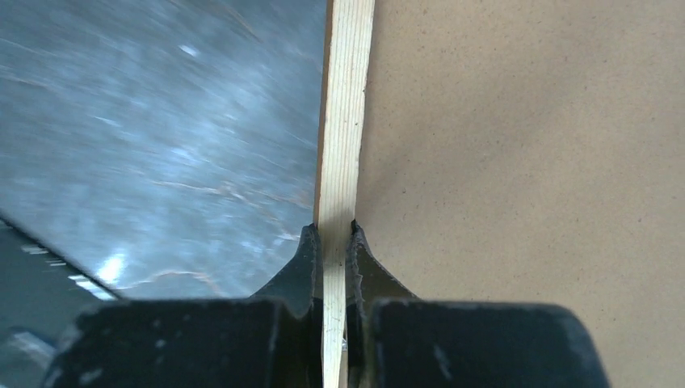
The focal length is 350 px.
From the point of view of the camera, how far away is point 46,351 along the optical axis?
0.246 m

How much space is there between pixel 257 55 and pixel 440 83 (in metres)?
0.103

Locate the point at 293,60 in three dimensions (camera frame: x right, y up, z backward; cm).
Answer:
(-2.7, 7.6, -19.7)

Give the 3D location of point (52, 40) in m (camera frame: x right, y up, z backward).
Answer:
(-0.163, 0.087, -0.195)

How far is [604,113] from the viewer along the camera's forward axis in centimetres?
18.7

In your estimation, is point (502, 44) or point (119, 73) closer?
point (502, 44)

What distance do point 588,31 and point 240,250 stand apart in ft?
0.761

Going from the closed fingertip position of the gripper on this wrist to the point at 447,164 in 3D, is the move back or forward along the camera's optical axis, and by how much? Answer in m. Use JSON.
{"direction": "forward", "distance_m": 0.028}

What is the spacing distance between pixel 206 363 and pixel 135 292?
0.249 metres

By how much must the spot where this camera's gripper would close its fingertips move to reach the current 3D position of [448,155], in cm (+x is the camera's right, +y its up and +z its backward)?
(5.6, 3.7, -2.7)

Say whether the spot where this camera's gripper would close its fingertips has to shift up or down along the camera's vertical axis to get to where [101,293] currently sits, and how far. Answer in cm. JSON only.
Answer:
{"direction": "down", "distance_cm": 5.1}

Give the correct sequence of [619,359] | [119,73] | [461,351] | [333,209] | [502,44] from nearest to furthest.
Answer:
1. [461,351]
2. [333,209]
3. [502,44]
4. [119,73]
5. [619,359]

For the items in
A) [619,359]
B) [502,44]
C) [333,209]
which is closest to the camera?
[333,209]

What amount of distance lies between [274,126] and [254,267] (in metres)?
0.094

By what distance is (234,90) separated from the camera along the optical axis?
0.662ft

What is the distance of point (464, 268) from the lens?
193 mm

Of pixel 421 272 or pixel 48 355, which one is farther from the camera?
pixel 48 355

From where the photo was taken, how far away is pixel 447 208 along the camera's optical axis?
0.183 m

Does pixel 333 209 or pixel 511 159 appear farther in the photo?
pixel 511 159

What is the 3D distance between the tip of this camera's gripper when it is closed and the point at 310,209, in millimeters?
74

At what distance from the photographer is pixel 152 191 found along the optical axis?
218mm

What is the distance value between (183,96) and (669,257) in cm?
30.9

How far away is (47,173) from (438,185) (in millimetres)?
236

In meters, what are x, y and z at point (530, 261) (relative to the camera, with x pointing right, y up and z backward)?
(0.109, -0.038, -0.199)

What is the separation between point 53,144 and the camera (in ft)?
0.692

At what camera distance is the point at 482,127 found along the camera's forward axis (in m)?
0.176

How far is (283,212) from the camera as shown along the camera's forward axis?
0.727 feet
